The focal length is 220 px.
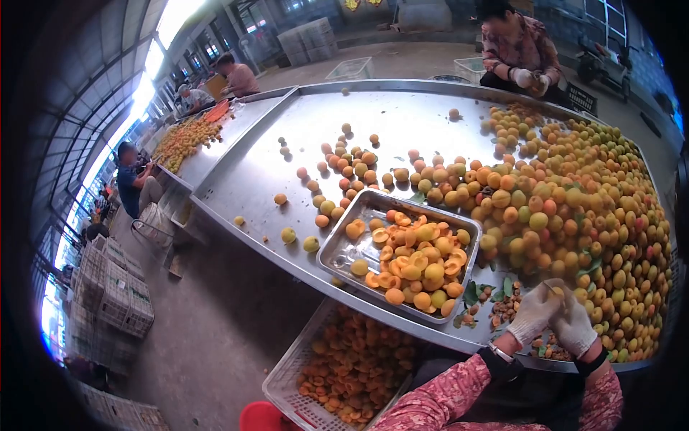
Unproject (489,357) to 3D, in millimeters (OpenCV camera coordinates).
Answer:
(220, 250, 256)

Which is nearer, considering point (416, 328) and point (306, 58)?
point (416, 328)

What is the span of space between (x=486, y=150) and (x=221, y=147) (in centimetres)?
158.3

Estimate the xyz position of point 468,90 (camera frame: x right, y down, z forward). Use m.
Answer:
(0.548, -0.579, 0.870)

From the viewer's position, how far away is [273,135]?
112.8 cm

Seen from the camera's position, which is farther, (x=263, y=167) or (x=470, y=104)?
(x=263, y=167)

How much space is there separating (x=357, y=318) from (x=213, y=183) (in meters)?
1.007

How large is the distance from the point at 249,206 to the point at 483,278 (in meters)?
0.831

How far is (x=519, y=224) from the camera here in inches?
16.78

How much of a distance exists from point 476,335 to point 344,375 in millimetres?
424

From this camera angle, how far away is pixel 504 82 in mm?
744

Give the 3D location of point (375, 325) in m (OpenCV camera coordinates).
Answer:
(0.055, 0.349, 0.592)

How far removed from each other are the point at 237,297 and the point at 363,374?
0.854 meters

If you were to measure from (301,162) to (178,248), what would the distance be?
1.492 meters

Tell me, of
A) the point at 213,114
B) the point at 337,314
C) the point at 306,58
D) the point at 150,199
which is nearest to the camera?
the point at 337,314

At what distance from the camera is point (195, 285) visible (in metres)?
1.133

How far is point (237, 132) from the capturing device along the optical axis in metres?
1.330

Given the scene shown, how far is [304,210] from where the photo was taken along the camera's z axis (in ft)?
2.353

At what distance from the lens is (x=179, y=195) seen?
4.931 ft

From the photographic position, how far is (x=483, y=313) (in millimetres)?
392

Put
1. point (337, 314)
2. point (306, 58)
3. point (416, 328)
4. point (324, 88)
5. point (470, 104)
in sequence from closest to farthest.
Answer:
point (416, 328) → point (337, 314) → point (470, 104) → point (324, 88) → point (306, 58)

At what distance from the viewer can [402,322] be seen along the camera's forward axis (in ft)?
1.292

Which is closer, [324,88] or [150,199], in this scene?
[324,88]
